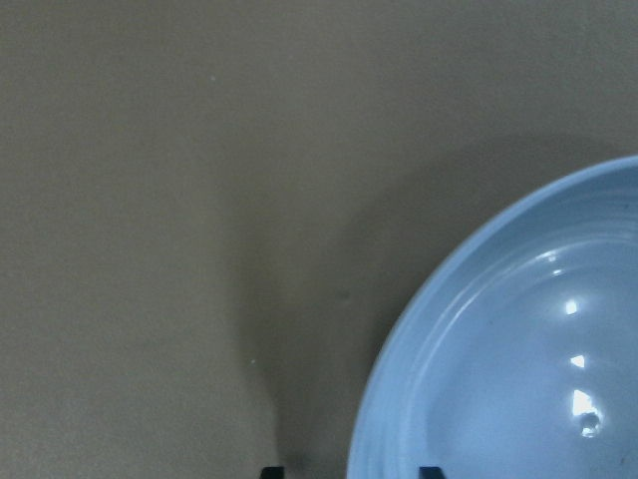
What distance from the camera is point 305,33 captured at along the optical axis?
13.8 cm

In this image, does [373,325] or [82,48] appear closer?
[82,48]

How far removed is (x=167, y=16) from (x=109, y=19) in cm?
1.6

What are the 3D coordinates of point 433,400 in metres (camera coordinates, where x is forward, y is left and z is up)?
(0.161, -0.039, -0.055)

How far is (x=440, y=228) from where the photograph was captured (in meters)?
0.156

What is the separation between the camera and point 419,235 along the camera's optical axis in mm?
155

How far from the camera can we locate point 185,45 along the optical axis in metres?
0.133

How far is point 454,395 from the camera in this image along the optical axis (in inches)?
6.38

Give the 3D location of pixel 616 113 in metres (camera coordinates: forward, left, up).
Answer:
(0.161, -0.104, 0.045)

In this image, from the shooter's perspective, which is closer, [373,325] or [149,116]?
[149,116]

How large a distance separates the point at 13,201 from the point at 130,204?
0.031m

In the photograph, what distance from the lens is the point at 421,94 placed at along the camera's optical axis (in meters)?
0.148

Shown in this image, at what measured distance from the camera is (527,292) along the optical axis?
162 millimetres

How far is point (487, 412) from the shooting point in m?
0.165

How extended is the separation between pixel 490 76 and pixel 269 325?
10.8 centimetres

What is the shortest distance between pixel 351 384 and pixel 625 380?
0.341 feet

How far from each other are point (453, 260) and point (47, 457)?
0.145 meters

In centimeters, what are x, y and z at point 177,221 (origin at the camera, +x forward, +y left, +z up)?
(14.0, 4.3, 0.6)

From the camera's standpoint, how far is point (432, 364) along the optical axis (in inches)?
6.30

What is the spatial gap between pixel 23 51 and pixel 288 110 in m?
0.074
